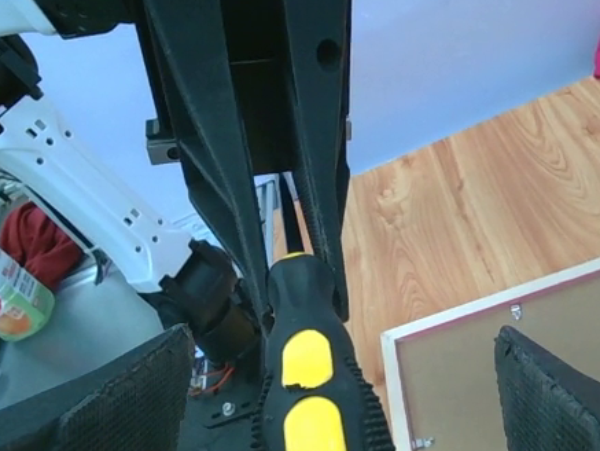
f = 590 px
Question: Looking at this photo, is the surface at [375, 10] or the surface at [339, 282] farther from where the picture was taken?
A: the surface at [339, 282] B: the surface at [375, 10]
Answer: B

Question: How far into the scene is the surface at [446, 285], counting from the camera?
A: 0.607 meters B: 0.388 meters
Answer: A

Question: Estimate the true distance between the surface at [460, 274] and the surface at [475, 332].
A: 0.159 meters B: 0.087 meters
Answer: B

Question: how far apart the surface at [279, 293] and the surface at [339, 282]
A: 0.038 meters B: 0.061 meters C: 0.098 meters D: 0.023 meters
Answer: D

Question: hey which is further back, the surface at [475, 332] or the surface at [279, 293]
A: the surface at [475, 332] B: the surface at [279, 293]
Answer: A

Question: Measure the surface at [375, 10] to the surface at [446, 285], straight line.
A: 0.375 meters B: 0.608 meters
Answer: A

